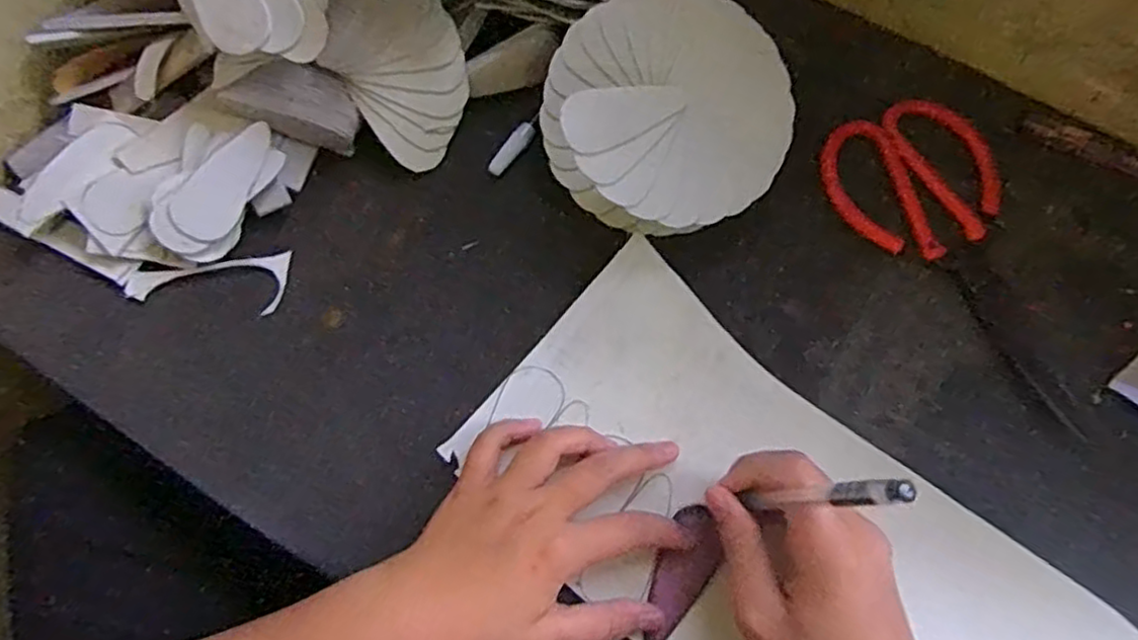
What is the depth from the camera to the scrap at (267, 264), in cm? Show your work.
Edge pixels: (123, 290), (290, 268)
True size across the view ≈ 9.3 cm
Size in the image = √((290 - 123)² + (290 - 268)²) = 168 px
Focal length ≈ 690 px
Depth = focal length · true size / size in the image = 690 · 9.3 / 168 = 38.2 cm
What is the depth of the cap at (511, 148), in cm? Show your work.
Edge pixels: (534, 120), (491, 176)
True size across the view ≈ 4.2 cm
Size in the image = √((534 - 491)² + (176 - 120)²) = 71 px
Depth = focal length · true size / size in the image = 690 · 4.2 / 71 = 40.8 cm
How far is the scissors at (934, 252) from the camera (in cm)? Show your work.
Edge pixels: (823, 189), (1085, 435)
True size across the view ≈ 20.6 cm
Size in the image = √((1085 - 823)² + (435 - 189)²) = 359 px
Depth = focal length · true size / size in the image = 690 · 20.6 / 359 = 39.6 cm
